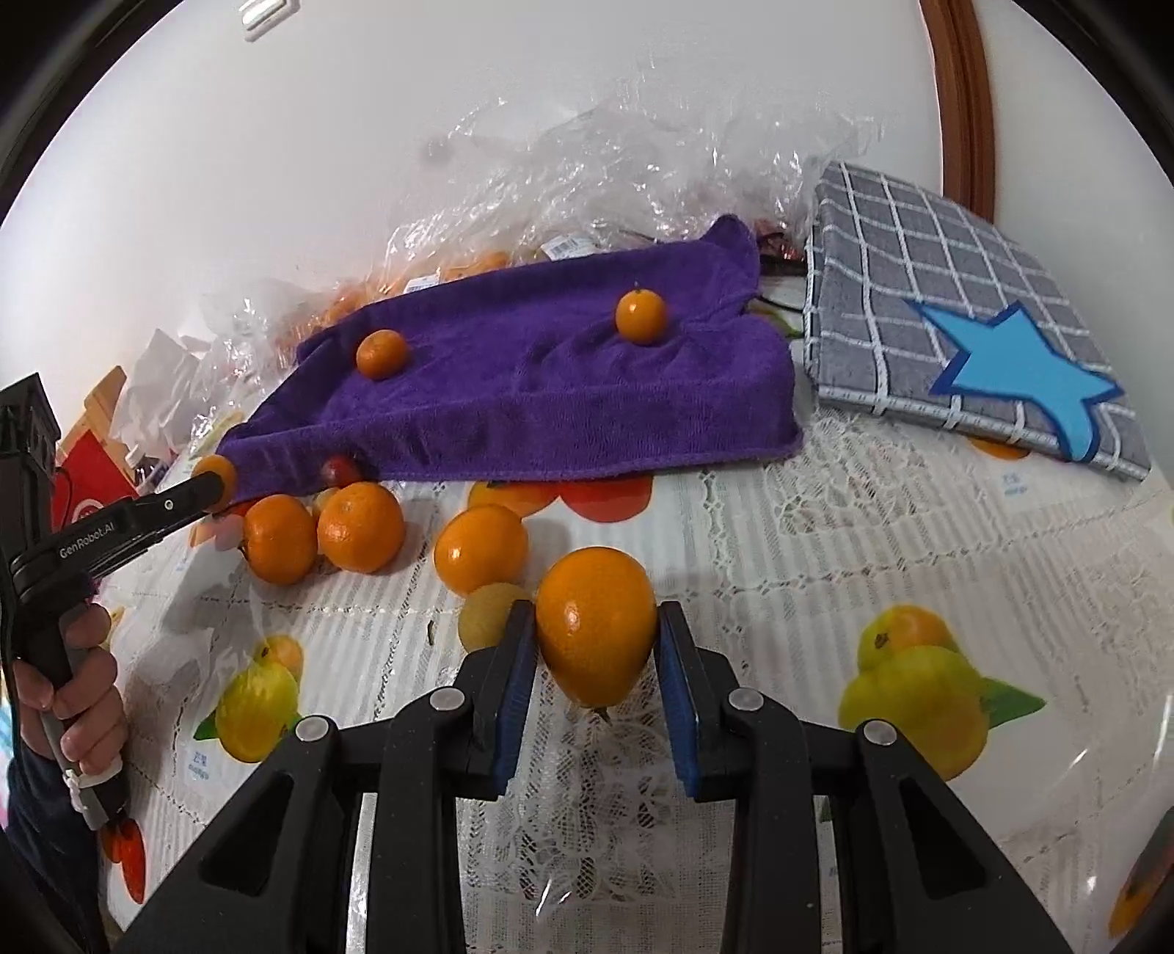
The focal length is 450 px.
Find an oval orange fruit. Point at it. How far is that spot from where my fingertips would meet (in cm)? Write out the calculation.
Where the fingertips would meet: at (599, 623), depth ≈ 12.9 cm
Oval orange fruit: at (596, 601), depth ≈ 10.1 cm
Forward = object depth − fingertip depth = 10.1 − 12.9 = -2.8 cm
Right of the fingertips ≈ -0.1 cm
Down from the fingertips ≈ -1.3 cm
Total distance = √(forward² + right² + down²) = √((-2.8)² + (-0.1)² + (-1.3)²) = 3.1 cm
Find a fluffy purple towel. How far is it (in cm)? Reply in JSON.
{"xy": [695, 392], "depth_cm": 16.8}
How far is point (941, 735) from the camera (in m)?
0.091
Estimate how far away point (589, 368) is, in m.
0.248
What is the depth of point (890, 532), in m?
0.147
